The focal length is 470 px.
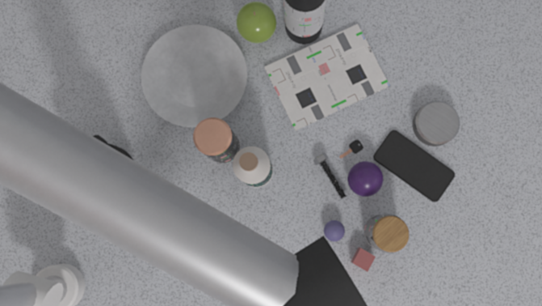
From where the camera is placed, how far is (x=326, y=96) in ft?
2.991

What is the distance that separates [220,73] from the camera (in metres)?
0.935

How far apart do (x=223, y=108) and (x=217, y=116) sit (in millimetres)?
20

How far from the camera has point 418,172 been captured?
882 millimetres

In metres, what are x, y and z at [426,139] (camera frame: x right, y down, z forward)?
(0.296, -0.025, 0.866)

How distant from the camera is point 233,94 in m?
0.916

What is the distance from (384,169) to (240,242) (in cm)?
57.3

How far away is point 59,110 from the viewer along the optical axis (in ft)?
3.105

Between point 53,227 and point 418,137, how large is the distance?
0.719m

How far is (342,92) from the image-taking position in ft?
2.988

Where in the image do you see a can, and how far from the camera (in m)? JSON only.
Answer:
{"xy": [435, 123], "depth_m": 0.866}

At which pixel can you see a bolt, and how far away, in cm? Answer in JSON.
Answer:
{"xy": [329, 174], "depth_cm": 88.2}

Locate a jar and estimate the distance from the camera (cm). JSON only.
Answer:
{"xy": [386, 233], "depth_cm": 77.8}

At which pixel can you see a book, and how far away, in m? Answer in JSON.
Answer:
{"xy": [326, 77], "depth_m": 0.917}

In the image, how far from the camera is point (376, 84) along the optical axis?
90.9 cm

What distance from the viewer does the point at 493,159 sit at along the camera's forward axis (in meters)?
0.886

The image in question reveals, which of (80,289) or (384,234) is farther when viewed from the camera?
(80,289)

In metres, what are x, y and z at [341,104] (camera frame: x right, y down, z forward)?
(0.138, -0.096, 0.908)

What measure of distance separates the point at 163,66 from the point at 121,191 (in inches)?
24.56

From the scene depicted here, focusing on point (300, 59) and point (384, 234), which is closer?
point (384, 234)
